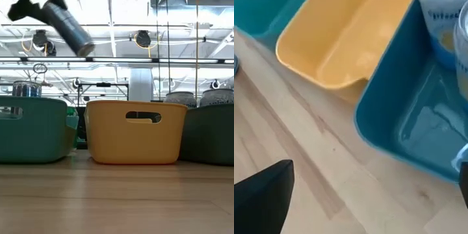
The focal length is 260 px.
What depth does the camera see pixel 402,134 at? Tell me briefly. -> The camera is 30.0 centimetres from pixel 402,134.
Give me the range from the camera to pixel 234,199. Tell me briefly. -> Looks like 6.9 centimetres.
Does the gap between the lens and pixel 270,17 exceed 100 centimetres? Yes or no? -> no
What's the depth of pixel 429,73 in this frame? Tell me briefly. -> Looks like 31.5 centimetres.
